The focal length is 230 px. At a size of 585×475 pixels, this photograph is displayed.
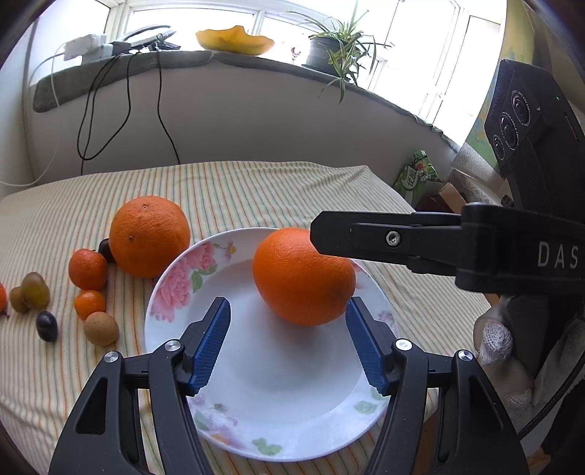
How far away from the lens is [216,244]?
17.6 centimetres

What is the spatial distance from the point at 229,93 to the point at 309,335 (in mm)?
458

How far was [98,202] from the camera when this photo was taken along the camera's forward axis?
209 mm

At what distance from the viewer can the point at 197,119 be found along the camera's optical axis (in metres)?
0.39

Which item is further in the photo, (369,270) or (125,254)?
(369,270)

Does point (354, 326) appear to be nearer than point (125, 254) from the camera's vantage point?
Yes

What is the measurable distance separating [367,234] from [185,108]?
452mm

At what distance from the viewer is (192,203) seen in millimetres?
256

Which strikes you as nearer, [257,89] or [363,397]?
[363,397]

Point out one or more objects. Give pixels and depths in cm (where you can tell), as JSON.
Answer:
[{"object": "white flowered plate", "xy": [278, 413], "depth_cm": 11.0}, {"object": "dark grape", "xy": [46, 326]}, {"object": "greenish fruit", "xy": [35, 291]}, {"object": "kiwi", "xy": [101, 328]}, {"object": "large orange", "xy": [303, 275], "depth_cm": 13.0}]

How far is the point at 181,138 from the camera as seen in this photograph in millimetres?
404

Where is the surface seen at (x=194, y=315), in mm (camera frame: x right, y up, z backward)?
(-65, -51, -141)

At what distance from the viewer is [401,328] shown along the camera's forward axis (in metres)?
0.19

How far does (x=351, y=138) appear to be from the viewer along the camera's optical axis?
23.04 inches

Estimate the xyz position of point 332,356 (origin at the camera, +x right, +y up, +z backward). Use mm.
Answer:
(33, -87, -152)

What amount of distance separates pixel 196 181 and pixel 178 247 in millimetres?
168

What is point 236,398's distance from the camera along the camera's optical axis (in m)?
0.11

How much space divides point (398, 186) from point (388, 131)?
26.1cm
